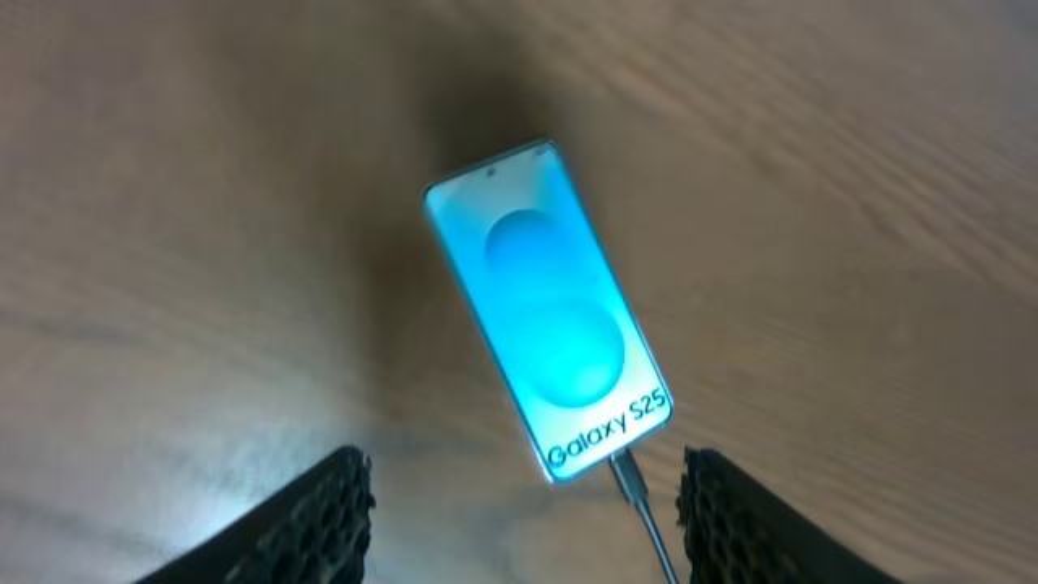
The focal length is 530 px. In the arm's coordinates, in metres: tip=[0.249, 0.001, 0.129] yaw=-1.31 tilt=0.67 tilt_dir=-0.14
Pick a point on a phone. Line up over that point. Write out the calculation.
Phone: at (563, 334)
Where the gripper would land: (424, 417)
Offset right in the image ≈ 0.058 m
Offset up in the image ≈ 0.036 m
Image right, in the arm's axes = (cos(yaw), sin(yaw)) = (cos(-1.31), sin(-1.31)) = (0.258, -0.966)
Image up, in the arm's axes = (-sin(yaw), cos(yaw)) = (0.966, 0.258)
Move = offset right · image right + offset up · image up = 0.058 · (0.258, -0.966) + 0.036 · (0.966, 0.258) = (0.050, -0.047) m
Target = tip + move = (0.249, 0.001) + (0.050, -0.047) = (0.299, -0.046) m
Distance to move = √(0.050² + (-0.047)²) = 0.069 m
Lined up to begin with (within 0.02 m)? 0.069 ≥ 0.02, so no
